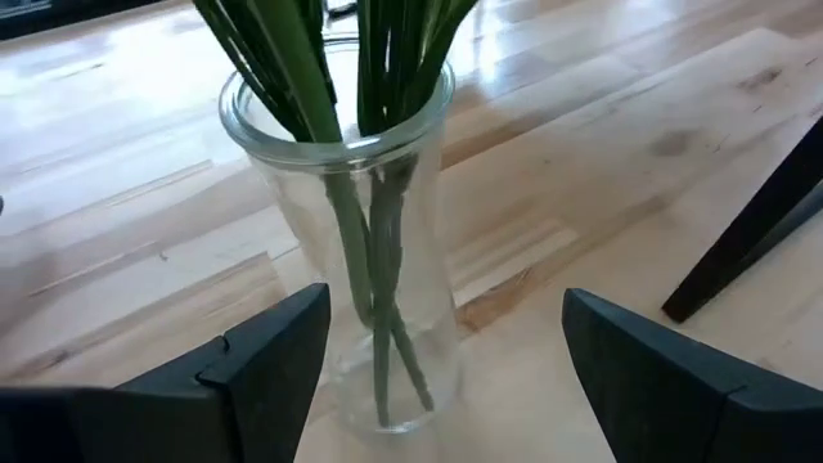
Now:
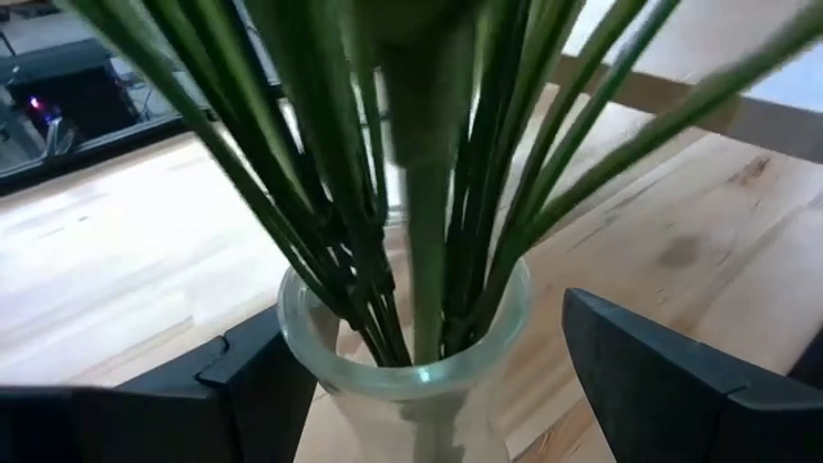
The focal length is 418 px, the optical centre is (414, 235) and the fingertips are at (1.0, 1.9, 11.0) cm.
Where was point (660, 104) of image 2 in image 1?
out of view
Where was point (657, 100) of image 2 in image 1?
out of view
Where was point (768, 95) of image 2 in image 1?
out of view
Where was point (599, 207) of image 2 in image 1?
[602, 100]
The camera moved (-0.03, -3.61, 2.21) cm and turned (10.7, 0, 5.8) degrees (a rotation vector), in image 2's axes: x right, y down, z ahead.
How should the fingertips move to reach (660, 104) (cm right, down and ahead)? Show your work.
In image 1: out of view, so can't triangulate
Depth ~ 12.6 cm
Right of the camera = (x - centre x) * depth / focal length = (660 - 414) * 12.6 / 418 = 7.4 cm
Down from the camera = (y - centre y) * depth / focal length = (104 - 235) * 12.6 / 418 = -3.9 cm
From the fingertips = (right, down, depth) - fingertips = (7.4, -3.9, 12.6) - (1.0, 1.9, 11.0) = (6.4, -5.8, 1.6) cm
Would the fingertips close on that exact spot? no
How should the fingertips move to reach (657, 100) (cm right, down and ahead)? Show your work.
In image 1: out of view, so can't triangulate
Depth ~ 12.6 cm
Right of the camera = (x - centre x) * depth / focal length = (657 - 414) * 12.6 / 418 = 7.3 cm
Down from the camera = (y - centre y) * depth / focal length = (100 - 235) * 12.6 / 418 = -4.1 cm
From the fingertips = (right, down, depth) - fingertips = (7.3, -4.1, 12.6) - (1.0, 1.9, 11.0) = (6.3, -6.0, 1.6) cm
Would the fingertips close on that exact spot? no
